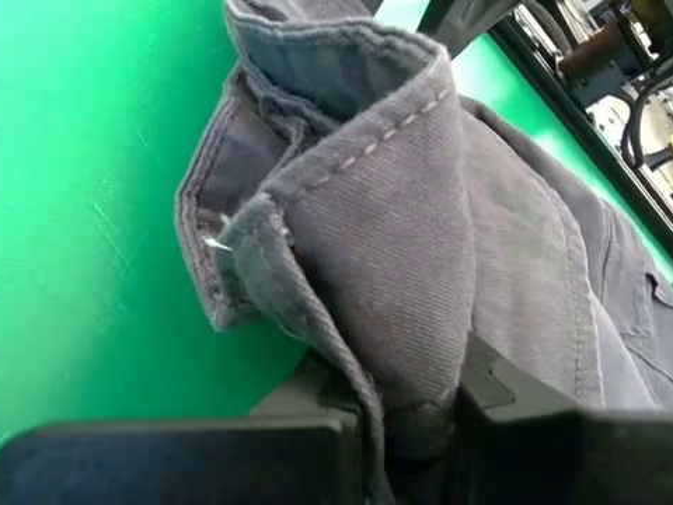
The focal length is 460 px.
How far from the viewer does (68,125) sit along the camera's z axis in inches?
5.54

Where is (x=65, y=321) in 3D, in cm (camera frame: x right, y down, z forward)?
(-7.2, 1.8, 11.9)

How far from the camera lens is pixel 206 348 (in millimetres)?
140

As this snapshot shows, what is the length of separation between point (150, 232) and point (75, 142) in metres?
0.036

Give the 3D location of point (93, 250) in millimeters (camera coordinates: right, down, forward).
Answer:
(-70, -1, 131)

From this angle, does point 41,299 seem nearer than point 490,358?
No

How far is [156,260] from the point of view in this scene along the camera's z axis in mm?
141

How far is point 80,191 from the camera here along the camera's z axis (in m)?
0.135

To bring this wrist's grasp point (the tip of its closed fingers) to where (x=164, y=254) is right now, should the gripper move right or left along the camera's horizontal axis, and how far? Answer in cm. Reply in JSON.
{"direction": "left", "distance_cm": 6.5}

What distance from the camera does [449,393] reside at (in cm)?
6.9

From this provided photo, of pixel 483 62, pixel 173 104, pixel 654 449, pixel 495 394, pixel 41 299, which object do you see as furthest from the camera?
pixel 483 62

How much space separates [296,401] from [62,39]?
15.5 centimetres

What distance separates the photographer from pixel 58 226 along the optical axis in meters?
0.128

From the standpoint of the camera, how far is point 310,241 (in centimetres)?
7.3

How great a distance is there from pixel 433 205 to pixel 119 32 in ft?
0.502

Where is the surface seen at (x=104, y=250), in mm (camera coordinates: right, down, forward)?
(-68, -1, 133)

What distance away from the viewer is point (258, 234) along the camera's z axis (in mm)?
74

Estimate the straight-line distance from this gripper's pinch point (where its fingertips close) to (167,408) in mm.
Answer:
65

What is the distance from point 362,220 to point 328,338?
19 mm

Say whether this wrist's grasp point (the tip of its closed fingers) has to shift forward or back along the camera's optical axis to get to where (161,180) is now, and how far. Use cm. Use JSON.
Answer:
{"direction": "forward", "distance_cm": 4.5}

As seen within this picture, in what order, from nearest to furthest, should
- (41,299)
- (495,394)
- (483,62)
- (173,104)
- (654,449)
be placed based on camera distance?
1. (654,449)
2. (495,394)
3. (41,299)
4. (173,104)
5. (483,62)

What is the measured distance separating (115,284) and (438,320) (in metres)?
0.099

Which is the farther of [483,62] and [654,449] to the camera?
[483,62]

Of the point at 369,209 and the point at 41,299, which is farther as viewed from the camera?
the point at 41,299

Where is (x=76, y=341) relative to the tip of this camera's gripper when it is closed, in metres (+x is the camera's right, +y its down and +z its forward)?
(-0.079, 0.005, 0.010)

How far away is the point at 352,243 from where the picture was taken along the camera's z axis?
73 millimetres
